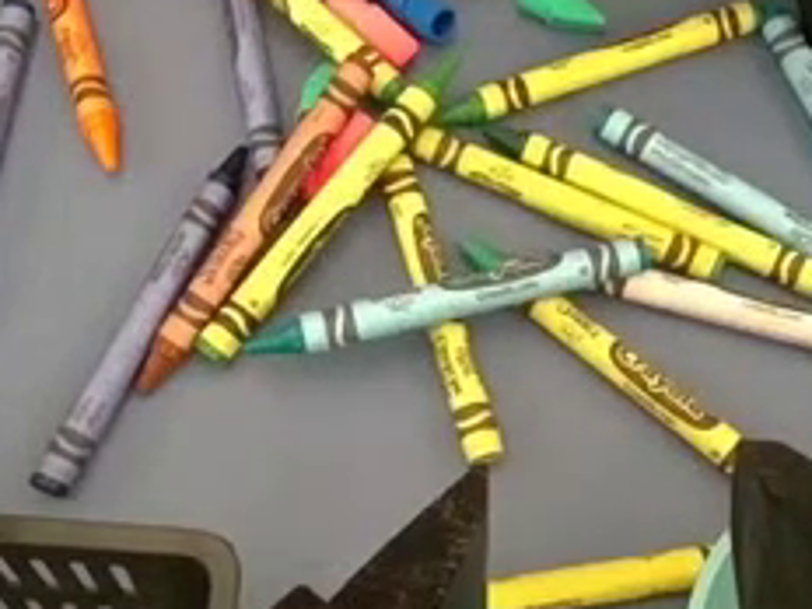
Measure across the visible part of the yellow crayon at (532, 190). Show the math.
Physical span ≈ 7.7 cm
Edges: (418, 141), (717, 269)
Span in the image = √((717 - 418)² + (269 - 141)²) = 325 px
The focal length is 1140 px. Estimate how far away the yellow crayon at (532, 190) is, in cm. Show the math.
Distance from the camera = focal length · physical span / span in the image = 1140 · 7.7 / 325 = 27.0 cm
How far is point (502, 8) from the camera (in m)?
0.30
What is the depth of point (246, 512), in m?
0.24
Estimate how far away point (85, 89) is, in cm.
27.3
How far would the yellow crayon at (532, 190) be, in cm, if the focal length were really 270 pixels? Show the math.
Distance from the camera = focal length · physical span / span in the image = 270 · 7.7 / 325 = 6.4 cm
